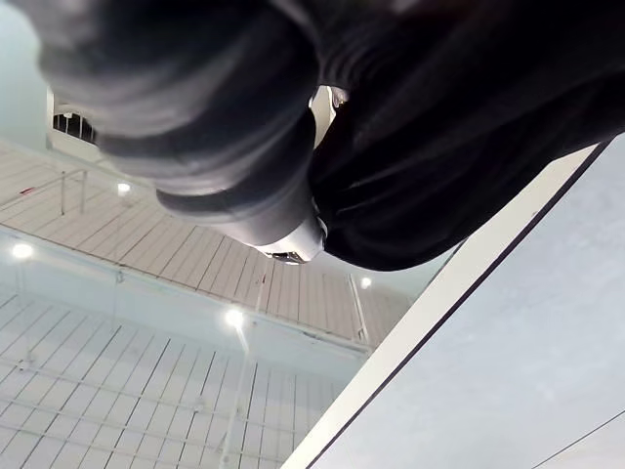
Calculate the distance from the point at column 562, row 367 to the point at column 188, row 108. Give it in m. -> 0.790 m
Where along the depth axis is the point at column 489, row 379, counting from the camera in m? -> 0.595 m
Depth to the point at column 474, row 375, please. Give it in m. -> 0.589 m
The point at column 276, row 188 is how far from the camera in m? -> 0.055 m
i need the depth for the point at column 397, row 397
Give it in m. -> 0.634 m
